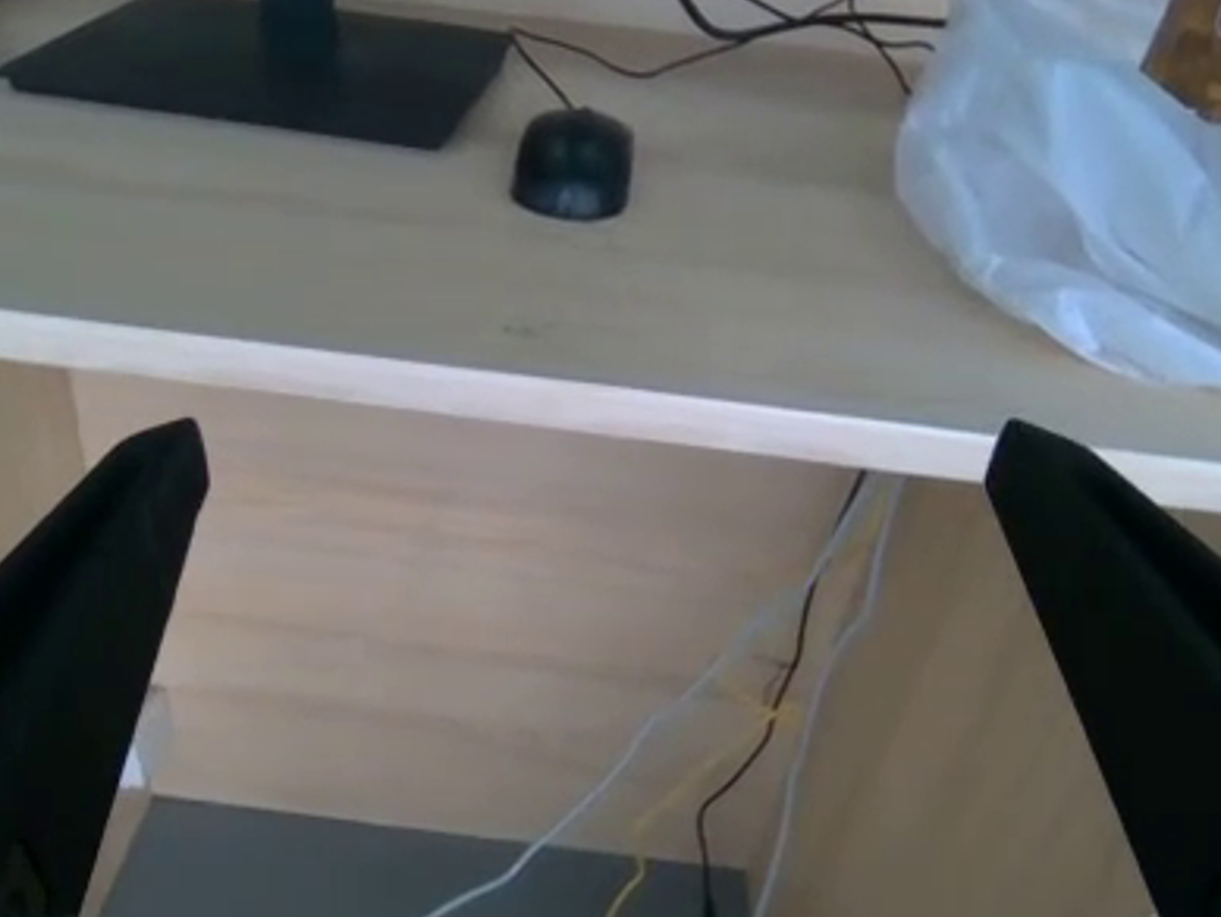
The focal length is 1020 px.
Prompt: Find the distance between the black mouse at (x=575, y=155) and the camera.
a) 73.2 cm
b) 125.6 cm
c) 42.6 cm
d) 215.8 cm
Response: c

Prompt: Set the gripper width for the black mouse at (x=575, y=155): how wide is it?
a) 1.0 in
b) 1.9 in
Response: b

